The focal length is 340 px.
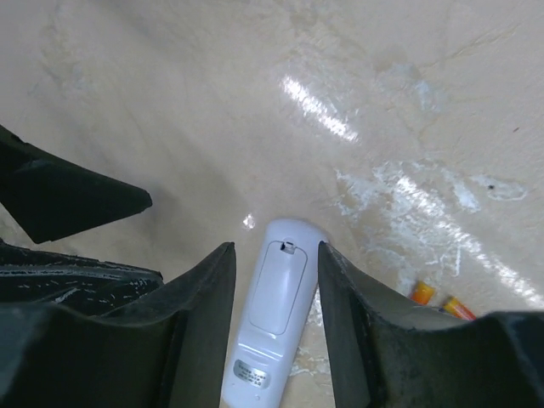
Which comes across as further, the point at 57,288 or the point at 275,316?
the point at 275,316

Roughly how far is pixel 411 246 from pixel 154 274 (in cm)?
16.0

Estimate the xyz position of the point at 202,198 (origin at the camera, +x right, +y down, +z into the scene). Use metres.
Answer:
(-0.061, -0.009, 0.267)

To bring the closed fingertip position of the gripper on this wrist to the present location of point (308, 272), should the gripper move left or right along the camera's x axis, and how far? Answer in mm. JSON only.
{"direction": "right", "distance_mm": 21}

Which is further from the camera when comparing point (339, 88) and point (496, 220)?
point (339, 88)

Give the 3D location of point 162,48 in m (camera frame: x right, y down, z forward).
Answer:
(-0.099, -0.137, 0.283)

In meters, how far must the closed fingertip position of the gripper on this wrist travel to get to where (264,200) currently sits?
0.106

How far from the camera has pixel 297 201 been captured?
0.802ft

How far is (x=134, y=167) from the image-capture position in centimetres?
28.8

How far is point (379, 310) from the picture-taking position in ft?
0.241

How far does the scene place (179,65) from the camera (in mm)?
277

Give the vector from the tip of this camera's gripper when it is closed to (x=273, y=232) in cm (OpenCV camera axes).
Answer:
(-0.2, -0.2, 8.3)

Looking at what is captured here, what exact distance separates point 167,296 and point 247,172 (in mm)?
178

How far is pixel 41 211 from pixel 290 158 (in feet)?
0.540

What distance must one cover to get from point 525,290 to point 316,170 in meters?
0.151

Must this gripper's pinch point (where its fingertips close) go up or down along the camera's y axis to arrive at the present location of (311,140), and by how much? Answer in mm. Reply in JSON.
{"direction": "up", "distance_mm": 68}

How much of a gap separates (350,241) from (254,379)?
11.5cm

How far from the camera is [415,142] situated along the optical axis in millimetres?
222

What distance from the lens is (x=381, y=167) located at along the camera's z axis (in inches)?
8.98

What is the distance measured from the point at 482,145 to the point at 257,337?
0.193 metres

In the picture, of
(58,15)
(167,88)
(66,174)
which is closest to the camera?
(66,174)

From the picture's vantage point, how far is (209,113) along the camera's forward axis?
0.878ft

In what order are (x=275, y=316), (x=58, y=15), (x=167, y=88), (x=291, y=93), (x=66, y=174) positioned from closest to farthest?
(x=66, y=174) → (x=275, y=316) → (x=291, y=93) → (x=167, y=88) → (x=58, y=15)

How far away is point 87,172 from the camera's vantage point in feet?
0.661

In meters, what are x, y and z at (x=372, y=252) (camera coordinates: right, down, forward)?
(0.064, 0.029, 0.228)

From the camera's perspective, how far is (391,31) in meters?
0.228
